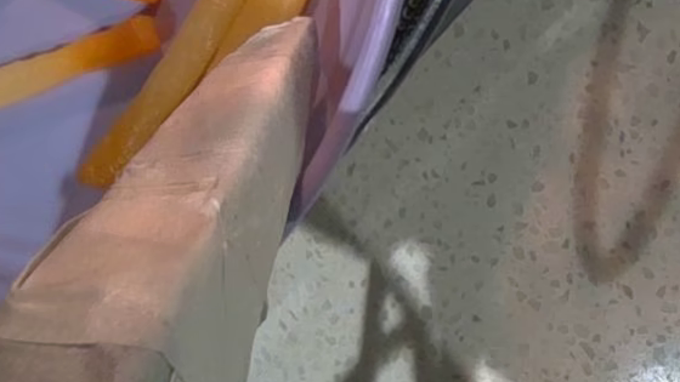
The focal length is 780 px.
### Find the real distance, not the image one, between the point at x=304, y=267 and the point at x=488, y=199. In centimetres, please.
6 centimetres

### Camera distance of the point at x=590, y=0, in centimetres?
17 centimetres

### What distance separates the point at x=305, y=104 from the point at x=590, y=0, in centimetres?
9 centimetres

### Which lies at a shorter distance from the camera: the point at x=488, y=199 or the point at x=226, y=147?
the point at x=226, y=147

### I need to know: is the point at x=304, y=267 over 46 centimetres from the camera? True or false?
false

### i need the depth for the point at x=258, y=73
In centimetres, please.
11 centimetres

